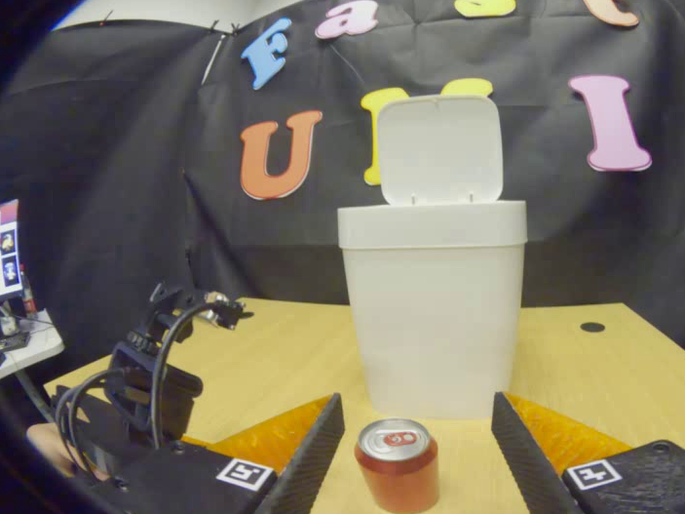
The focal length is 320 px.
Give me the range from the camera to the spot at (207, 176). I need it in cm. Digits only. 104.5
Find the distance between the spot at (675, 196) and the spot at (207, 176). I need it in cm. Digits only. 143.5
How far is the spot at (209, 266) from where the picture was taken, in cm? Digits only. 110.1
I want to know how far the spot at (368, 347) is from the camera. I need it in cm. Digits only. 35.6
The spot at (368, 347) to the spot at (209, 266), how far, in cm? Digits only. 92.0
